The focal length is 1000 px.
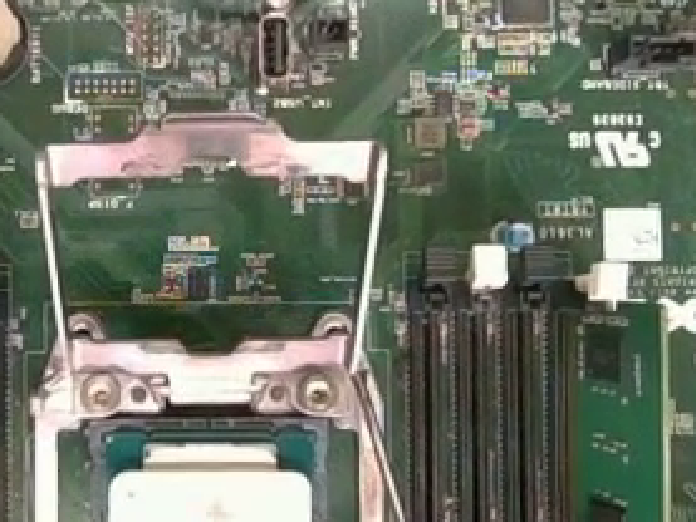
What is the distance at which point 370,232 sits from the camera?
21.9 cm

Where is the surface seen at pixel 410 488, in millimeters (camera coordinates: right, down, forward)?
(13, 49, 223)

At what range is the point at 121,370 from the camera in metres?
0.209

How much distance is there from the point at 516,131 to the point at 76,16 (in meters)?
0.101

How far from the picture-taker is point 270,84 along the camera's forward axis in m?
0.220

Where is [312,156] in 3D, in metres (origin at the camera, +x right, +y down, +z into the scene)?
(-0.008, -0.023, 0.219)

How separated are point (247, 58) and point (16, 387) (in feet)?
0.290

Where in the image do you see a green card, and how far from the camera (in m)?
(619, 515), 0.208 m

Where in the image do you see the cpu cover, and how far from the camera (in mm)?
(212, 141), 215 mm

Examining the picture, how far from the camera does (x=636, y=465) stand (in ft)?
0.669

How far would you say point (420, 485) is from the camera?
223mm

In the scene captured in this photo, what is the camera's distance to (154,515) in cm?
20.7

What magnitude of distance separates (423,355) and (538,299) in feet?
0.088

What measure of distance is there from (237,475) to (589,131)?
0.108 m

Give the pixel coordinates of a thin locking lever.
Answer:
(400,508)

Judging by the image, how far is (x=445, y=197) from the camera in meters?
0.227

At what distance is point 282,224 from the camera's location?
8.69 inches
